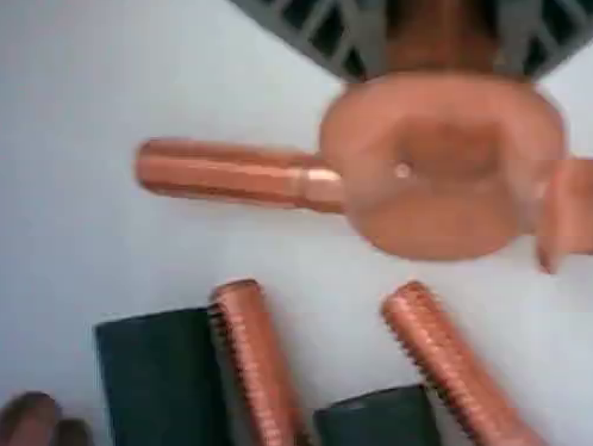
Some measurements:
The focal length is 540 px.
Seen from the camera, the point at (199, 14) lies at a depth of 20 cm.
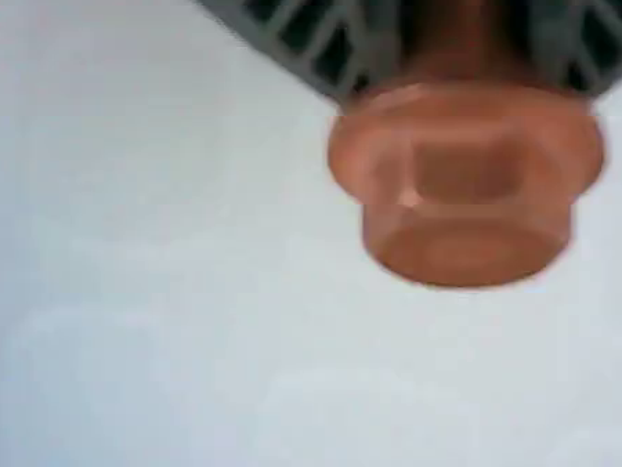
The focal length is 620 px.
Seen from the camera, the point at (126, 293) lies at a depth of 29 cm.
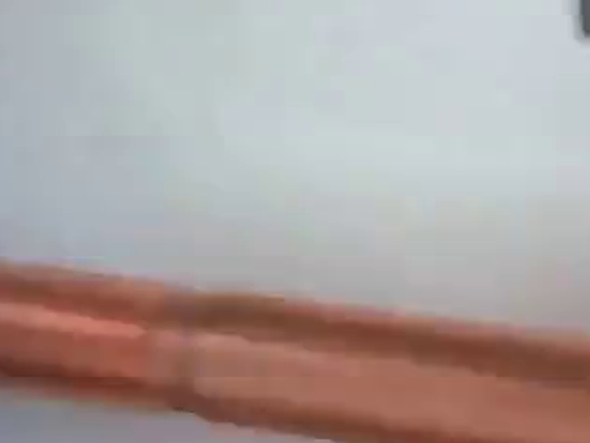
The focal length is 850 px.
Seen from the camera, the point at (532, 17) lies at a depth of 17 cm.
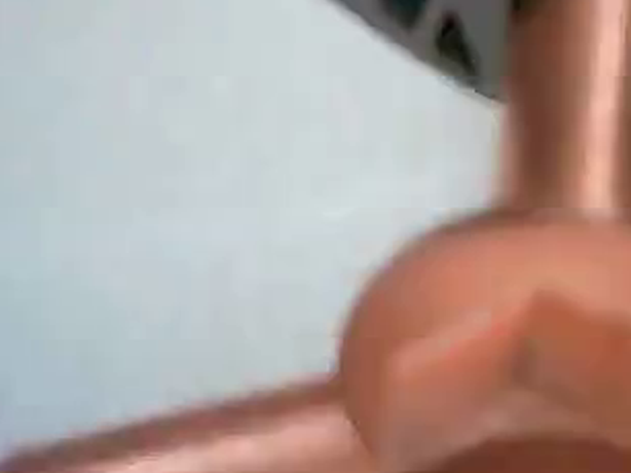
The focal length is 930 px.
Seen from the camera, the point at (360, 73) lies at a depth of 13 cm.
